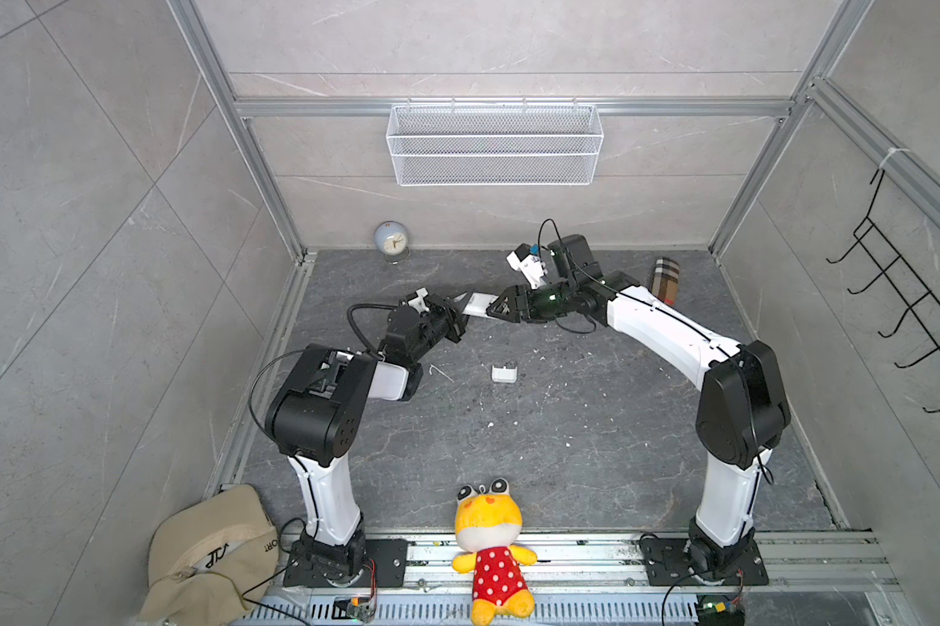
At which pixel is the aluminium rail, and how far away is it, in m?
(590, 563), 0.763 m
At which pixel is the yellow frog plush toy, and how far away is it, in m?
(488, 517), 0.727 m
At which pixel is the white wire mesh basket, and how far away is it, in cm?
(430, 150), 90.0 cm
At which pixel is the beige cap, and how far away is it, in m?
(214, 559), 0.752 m
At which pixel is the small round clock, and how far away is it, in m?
(391, 238), 1.161 m
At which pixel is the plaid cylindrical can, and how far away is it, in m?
(666, 270), 1.142 m
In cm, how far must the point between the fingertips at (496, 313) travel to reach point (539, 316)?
10.2
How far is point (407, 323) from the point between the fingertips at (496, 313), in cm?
18.8
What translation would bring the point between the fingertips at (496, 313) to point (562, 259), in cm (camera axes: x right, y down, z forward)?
10.8, -9.7, -13.1
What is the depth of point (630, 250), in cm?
123.8
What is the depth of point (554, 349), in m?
1.030
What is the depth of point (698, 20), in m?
0.823
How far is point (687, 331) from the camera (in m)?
0.564
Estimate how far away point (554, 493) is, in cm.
83.0
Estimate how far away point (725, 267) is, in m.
1.251
